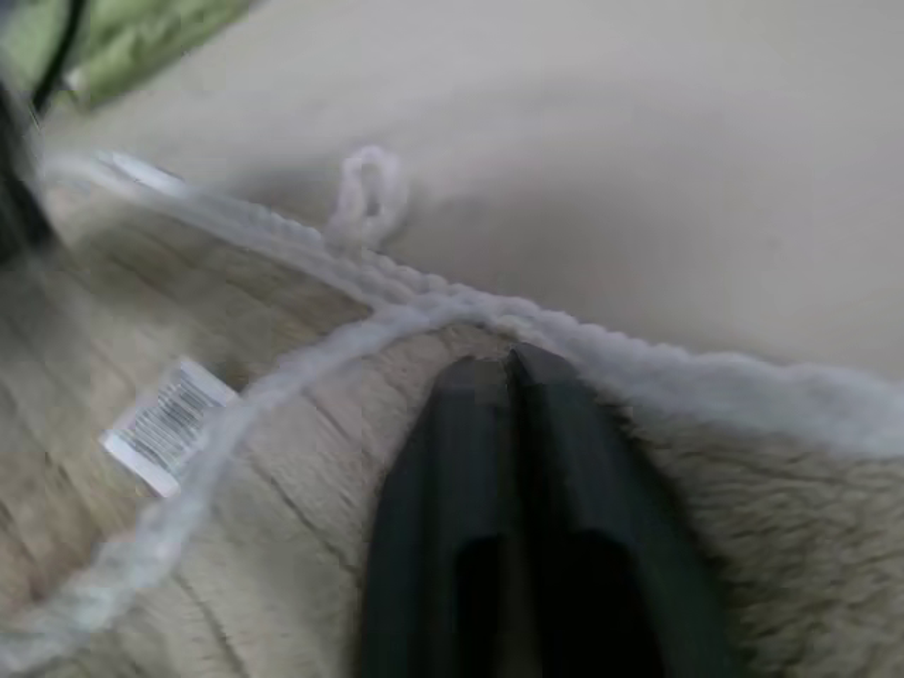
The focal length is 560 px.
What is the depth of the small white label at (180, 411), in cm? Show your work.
Physical size: about 2.4 cm
Endpoints: (133, 470), (210, 375)
Size in pixels = sqrt((210 - 133)^2 + (470 - 375)^2) = 122 px
Distance from the camera = focal length * physical size / size in pixels = 560 * 2.4 / 122 = 11.0 cm
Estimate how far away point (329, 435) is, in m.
0.098
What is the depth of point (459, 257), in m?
0.139
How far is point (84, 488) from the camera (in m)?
0.119
